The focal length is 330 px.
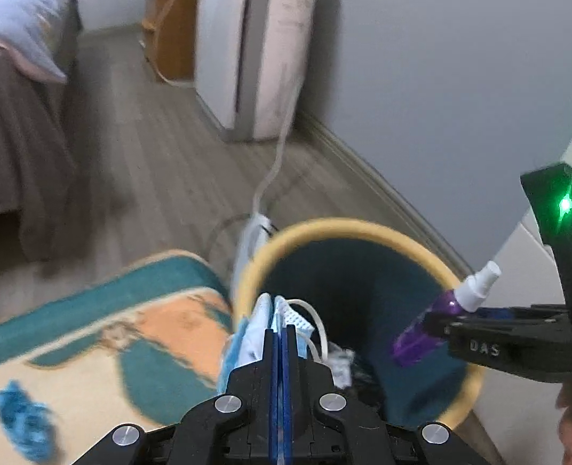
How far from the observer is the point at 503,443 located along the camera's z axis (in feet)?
1.328

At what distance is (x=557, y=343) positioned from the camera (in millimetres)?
97

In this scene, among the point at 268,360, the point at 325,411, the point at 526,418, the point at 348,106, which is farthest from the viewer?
the point at 348,106

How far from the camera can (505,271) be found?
39.7 cm

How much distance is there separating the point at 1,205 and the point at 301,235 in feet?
1.848

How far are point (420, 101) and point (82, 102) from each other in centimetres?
128.6

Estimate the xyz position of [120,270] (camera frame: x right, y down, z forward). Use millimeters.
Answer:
(-331, 71, 597)

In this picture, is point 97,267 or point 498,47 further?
point 97,267

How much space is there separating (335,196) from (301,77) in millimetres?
391

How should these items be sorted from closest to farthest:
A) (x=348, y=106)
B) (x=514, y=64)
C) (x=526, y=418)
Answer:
(x=526, y=418) → (x=514, y=64) → (x=348, y=106)

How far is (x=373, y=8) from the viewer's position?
66.4 cm

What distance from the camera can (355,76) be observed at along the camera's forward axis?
0.805m

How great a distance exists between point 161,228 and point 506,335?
685 mm

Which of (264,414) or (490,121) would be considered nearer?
(264,414)

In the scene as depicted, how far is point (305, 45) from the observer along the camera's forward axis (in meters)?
0.852

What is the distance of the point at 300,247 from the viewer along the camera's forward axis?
356 mm

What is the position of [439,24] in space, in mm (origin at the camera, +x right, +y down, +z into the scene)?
(318, -439, 529)

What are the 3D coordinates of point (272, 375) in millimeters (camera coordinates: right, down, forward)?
(-4, 42, 90)

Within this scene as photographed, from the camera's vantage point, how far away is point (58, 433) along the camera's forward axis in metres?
0.191

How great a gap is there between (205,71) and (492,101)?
87.7 centimetres

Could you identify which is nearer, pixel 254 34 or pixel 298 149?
pixel 254 34

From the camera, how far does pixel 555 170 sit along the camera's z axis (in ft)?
0.374

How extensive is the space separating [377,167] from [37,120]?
83.0 centimetres
